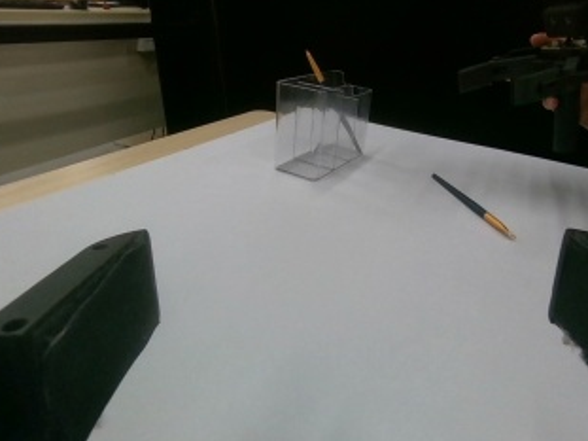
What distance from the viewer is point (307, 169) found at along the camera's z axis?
1.524 feet

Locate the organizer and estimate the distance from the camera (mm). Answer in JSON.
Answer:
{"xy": [322, 129], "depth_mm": 438}

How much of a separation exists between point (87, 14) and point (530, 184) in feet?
4.660

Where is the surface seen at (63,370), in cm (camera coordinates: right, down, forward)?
(-3.4, 2.2, 6.2)

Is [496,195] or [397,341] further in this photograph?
[496,195]

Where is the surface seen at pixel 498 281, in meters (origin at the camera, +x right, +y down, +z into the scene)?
(0.161, 0.048, 0.315)

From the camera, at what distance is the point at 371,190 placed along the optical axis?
1.476ft

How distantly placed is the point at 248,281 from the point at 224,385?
0.091 meters

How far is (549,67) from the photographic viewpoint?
0.389m

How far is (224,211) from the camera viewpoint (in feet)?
1.290

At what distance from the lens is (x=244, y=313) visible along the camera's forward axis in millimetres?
271

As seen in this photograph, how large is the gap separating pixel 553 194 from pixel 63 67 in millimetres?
1574

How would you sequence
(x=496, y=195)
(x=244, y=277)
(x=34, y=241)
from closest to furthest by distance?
(x=244, y=277) → (x=34, y=241) → (x=496, y=195)

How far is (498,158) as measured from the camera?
564 millimetres

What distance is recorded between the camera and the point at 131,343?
0.265 feet

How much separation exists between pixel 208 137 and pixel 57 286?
583mm

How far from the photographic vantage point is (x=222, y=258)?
1.065ft

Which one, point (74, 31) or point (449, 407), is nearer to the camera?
point (449, 407)
